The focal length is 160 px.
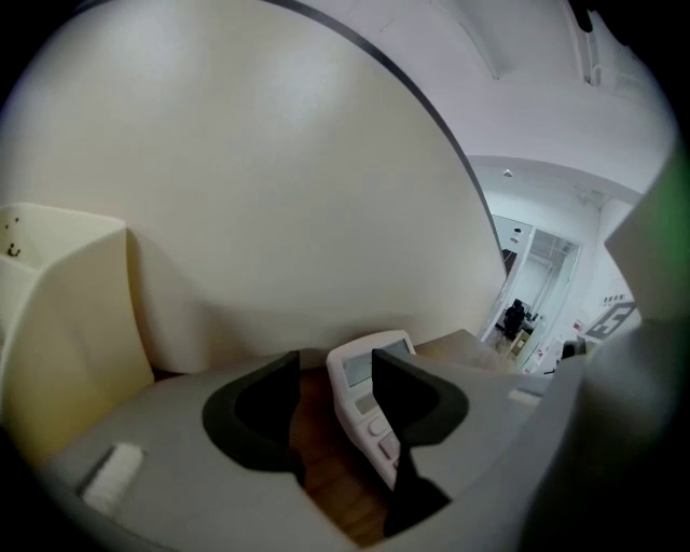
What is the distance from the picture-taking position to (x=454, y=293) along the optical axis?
0.25 m

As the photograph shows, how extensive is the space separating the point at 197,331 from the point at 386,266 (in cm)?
14.3

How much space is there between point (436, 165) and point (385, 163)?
6.1cm

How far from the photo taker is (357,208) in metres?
0.10

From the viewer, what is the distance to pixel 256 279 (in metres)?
0.09

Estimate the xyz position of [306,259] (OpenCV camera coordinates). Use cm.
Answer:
(-2.2, -0.9, 9.6)

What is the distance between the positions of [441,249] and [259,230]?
0.592ft

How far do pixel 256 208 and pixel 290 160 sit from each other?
0.096 feet

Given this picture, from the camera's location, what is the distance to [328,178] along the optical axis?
8.1 cm

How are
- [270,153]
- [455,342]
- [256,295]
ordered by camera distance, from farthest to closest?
1. [455,342]
2. [256,295]
3. [270,153]

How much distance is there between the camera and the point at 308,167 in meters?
0.07

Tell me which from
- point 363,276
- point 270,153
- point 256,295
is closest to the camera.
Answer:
point 270,153

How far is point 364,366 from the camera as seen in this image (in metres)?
0.12

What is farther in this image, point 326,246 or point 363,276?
point 363,276

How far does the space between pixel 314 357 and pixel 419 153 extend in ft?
0.63

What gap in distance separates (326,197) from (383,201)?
0.139 feet

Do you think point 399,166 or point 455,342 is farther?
point 455,342

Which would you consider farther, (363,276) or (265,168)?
(363,276)

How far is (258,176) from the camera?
65 millimetres

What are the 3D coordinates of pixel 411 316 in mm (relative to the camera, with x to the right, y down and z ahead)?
(87, 54, 195)

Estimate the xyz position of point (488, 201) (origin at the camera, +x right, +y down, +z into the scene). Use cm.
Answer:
(23.7, -11.9, 19.9)

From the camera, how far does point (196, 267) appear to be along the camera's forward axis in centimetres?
6.6

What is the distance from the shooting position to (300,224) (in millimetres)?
85
